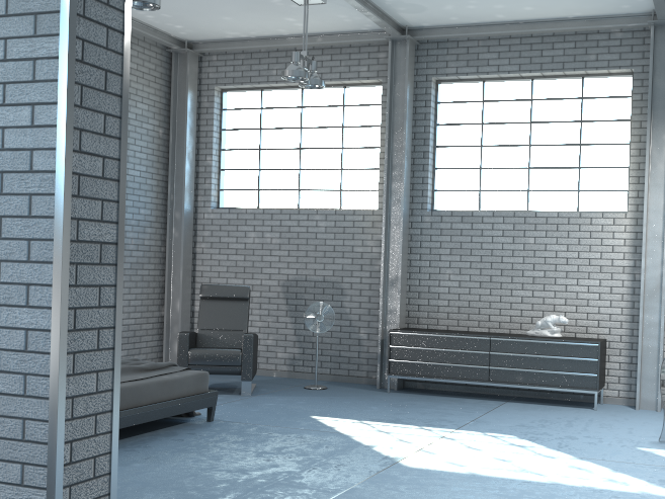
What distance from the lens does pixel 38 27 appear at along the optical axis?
296 cm

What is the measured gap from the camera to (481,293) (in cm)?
977

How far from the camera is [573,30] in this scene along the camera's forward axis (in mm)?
9292

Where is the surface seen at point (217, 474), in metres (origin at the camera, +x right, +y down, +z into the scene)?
(-0.72, 1.41, 5.65)

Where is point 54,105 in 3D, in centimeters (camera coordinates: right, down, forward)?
(-87, -45, 293)

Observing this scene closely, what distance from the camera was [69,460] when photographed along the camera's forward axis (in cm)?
294

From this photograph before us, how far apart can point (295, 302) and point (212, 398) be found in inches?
130

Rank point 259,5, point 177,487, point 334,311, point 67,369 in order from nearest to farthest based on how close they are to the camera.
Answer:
point 67,369 < point 177,487 < point 259,5 < point 334,311

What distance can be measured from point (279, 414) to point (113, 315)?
5.04 meters

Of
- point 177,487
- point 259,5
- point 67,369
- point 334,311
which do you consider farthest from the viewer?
point 334,311

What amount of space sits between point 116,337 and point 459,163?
24.4 ft

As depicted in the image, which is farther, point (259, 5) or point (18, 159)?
point (259, 5)

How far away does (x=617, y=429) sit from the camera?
25.0 ft

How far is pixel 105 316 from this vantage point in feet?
10.2

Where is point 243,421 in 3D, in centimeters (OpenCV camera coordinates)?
(-75, 145, 760)

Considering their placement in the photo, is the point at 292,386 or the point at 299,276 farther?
the point at 299,276

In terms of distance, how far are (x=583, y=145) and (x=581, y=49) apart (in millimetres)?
1007

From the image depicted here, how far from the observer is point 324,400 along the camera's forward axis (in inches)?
352

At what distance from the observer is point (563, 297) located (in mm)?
9405

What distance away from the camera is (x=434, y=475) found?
573 cm

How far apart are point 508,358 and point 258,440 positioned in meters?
3.34

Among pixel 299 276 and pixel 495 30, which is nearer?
pixel 495 30

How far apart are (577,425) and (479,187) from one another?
3.22m
